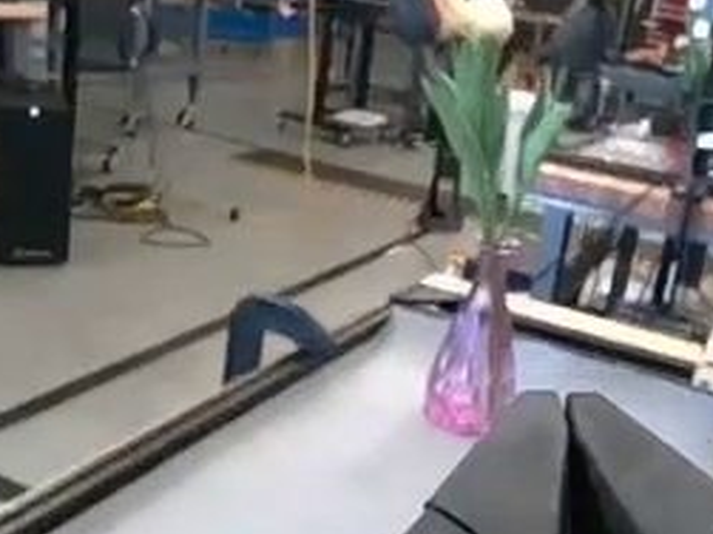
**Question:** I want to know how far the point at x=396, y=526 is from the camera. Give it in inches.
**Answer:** approximately 22 in

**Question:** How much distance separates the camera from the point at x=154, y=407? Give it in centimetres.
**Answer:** approximately 256 cm

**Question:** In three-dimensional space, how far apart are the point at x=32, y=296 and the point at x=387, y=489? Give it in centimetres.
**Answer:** approximately 285 cm

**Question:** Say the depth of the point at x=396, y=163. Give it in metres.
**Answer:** approximately 5.63 m

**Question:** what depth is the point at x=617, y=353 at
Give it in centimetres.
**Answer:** approximately 84 cm

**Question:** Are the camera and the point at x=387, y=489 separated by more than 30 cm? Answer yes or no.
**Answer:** yes

